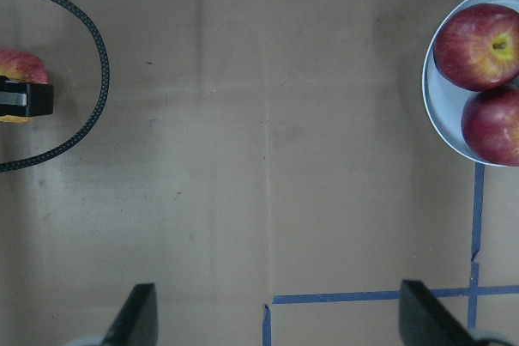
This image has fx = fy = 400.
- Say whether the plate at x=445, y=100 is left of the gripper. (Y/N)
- N.
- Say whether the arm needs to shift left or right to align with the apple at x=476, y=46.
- Right.
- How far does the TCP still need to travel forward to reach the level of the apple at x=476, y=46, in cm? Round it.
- Roughly 20 centimetres.
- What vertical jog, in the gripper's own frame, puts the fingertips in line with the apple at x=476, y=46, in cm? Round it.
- 13 centimetres up.
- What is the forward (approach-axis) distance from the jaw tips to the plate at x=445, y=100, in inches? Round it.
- Roughly 10 inches.
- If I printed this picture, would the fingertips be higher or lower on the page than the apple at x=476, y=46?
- Lower.
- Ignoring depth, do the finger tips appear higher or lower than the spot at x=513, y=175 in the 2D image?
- Lower.
